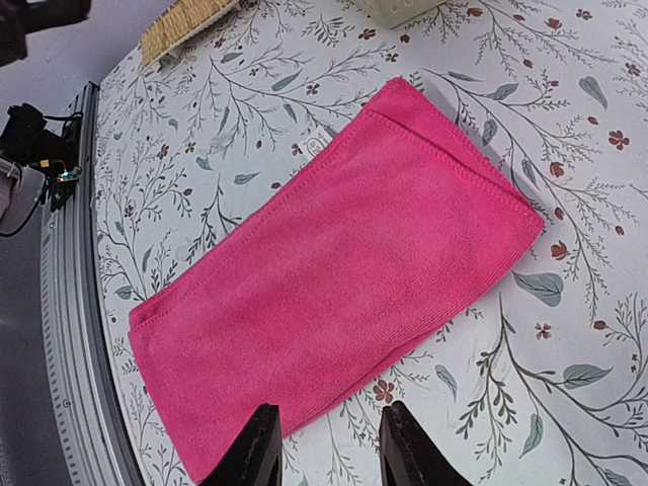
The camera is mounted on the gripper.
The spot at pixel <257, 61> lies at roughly 33.3 cm from the camera.
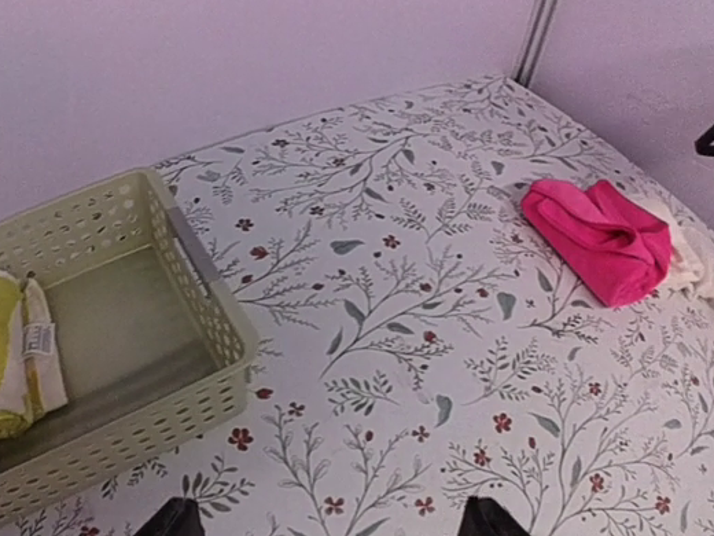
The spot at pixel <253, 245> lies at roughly 42.5 cm from the camera.
